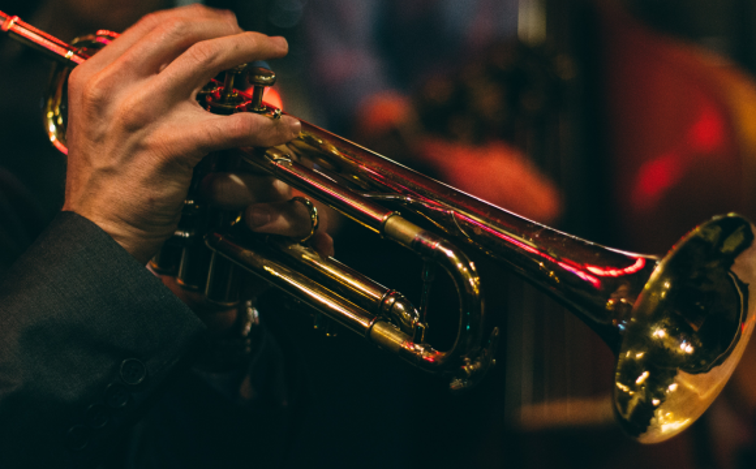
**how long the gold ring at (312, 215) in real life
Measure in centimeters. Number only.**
2.4

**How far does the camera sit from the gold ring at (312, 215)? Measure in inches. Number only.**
13.8

